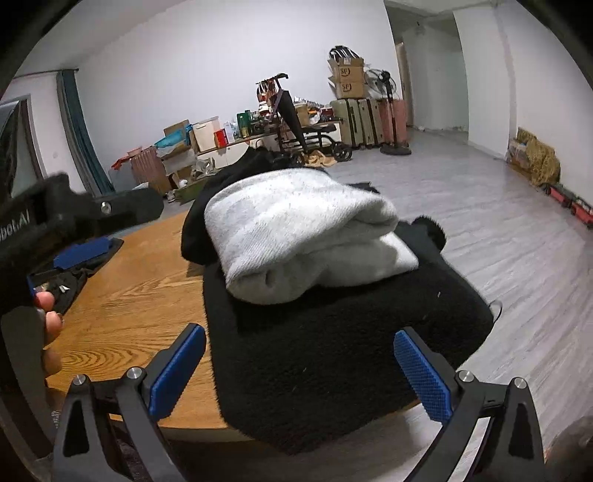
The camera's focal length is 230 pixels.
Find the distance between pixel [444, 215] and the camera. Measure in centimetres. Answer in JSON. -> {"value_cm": 116.1}
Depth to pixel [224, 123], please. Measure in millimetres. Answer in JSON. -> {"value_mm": 2166}
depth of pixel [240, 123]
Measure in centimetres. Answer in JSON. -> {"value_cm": 215.2}
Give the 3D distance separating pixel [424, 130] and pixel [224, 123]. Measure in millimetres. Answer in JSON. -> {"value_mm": 3078}
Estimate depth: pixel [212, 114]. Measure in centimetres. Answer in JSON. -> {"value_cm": 208.7}
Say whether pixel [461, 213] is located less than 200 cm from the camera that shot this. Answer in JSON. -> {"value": true}
